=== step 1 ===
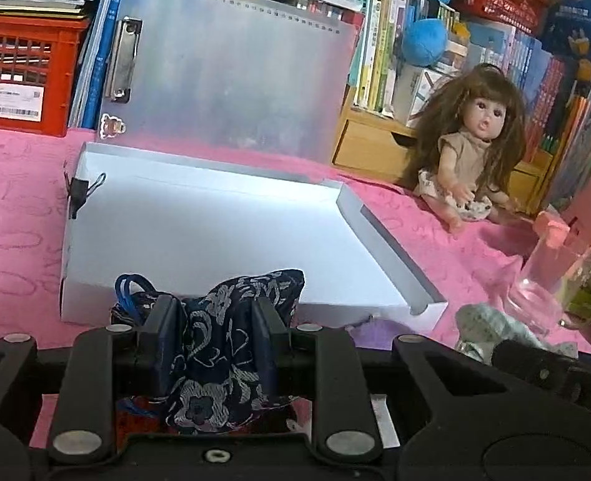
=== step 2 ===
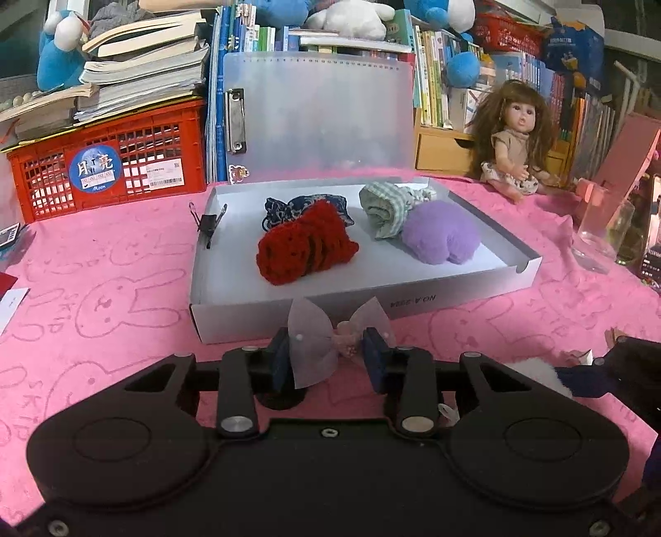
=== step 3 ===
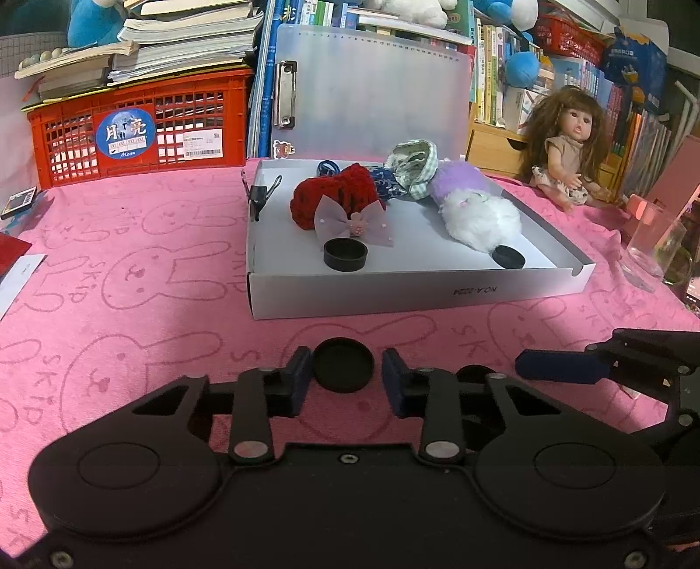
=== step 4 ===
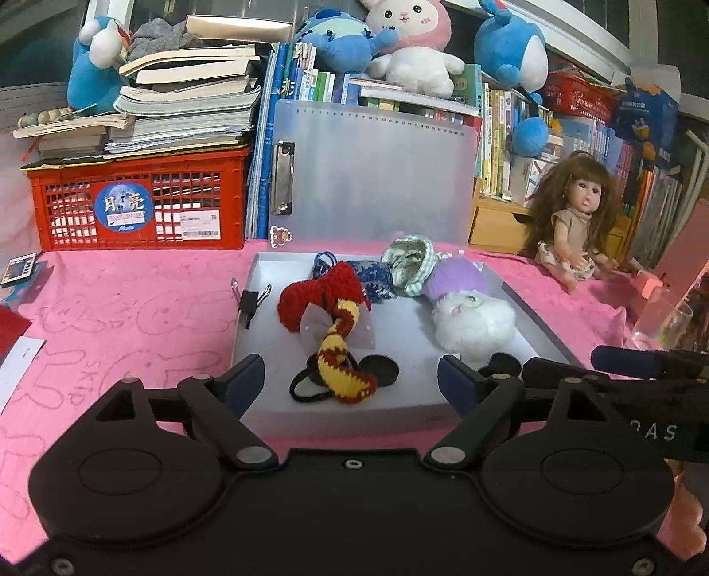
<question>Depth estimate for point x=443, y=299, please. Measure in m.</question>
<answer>Around 0.324 meters</answer>
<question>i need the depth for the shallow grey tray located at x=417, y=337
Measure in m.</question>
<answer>Around 0.321 meters</answer>
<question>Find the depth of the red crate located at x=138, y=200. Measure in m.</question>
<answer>Around 0.396 meters</answer>
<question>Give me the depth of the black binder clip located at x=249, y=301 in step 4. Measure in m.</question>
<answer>Around 0.285 meters</answer>
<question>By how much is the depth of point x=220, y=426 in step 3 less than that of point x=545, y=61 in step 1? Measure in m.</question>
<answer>0.650 meters</answer>
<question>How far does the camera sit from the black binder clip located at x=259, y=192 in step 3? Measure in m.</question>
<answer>Around 0.274 meters</answer>
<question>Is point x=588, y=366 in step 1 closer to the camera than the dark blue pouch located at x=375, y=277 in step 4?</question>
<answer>Yes</answer>
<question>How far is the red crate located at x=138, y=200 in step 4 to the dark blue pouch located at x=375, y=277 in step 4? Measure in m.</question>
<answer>Around 0.356 meters</answer>
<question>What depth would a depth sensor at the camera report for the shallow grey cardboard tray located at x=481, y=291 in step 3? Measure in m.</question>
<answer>Around 0.222 meters</answer>
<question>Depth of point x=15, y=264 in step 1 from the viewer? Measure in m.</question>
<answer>Around 0.289 meters</answer>
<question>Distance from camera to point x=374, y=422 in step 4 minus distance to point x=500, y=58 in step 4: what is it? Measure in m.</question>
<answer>Around -0.269 meters</answer>
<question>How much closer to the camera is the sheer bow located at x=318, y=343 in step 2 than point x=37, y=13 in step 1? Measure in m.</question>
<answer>0.254 meters</answer>
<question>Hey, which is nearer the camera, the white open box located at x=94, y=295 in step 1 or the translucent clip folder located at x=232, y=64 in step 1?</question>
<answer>The white open box</answer>
